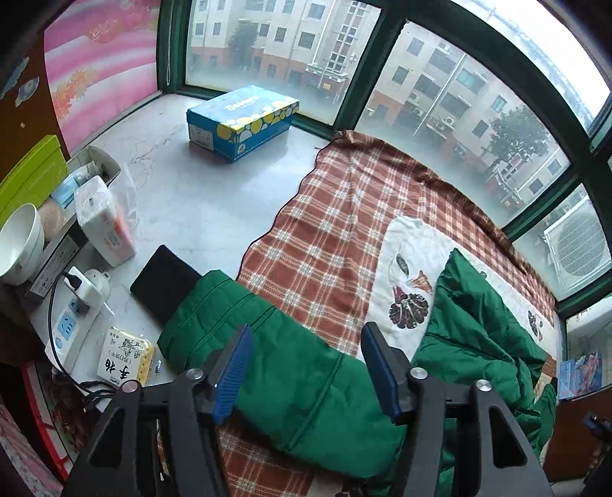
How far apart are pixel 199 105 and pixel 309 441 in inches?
26.86

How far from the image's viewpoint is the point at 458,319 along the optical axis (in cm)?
36.8

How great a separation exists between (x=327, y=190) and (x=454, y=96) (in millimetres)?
407

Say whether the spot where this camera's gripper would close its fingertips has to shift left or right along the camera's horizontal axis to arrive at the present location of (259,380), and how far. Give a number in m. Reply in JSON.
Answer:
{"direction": "left", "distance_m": 0.053}

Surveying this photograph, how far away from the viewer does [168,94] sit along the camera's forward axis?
22.55 inches

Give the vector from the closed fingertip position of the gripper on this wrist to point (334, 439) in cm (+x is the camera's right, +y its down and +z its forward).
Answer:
(3.5, 16.7, 9.3)

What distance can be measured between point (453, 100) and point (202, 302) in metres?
0.67

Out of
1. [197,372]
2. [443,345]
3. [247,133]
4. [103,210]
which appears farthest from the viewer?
[247,133]

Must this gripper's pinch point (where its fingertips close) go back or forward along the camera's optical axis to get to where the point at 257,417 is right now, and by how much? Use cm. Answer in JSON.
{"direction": "forward", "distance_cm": 9.9}

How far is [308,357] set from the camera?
11.00 inches

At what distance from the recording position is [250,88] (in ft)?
1.67

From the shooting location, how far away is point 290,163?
52.1cm

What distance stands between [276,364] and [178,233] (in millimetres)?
284

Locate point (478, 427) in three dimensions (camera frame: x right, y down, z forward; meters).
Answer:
(0.052, 0.048, 0.044)

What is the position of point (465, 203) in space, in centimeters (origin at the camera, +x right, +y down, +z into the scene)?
(48.1, -19.1, 57.4)

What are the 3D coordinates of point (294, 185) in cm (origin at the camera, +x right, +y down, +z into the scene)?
(-2.1, -17.7, 49.3)

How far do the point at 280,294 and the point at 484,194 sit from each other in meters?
0.65

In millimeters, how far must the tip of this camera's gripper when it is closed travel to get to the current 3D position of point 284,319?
175

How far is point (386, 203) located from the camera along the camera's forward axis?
0.52 metres

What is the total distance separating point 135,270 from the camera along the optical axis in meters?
0.33

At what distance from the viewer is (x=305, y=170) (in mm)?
520

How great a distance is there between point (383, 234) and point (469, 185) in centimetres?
36.9

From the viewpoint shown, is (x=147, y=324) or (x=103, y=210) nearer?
(x=103, y=210)

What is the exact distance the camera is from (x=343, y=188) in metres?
0.51

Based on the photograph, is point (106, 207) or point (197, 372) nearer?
point (197, 372)

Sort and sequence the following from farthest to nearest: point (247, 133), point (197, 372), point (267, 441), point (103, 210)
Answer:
point (247, 133), point (267, 441), point (103, 210), point (197, 372)
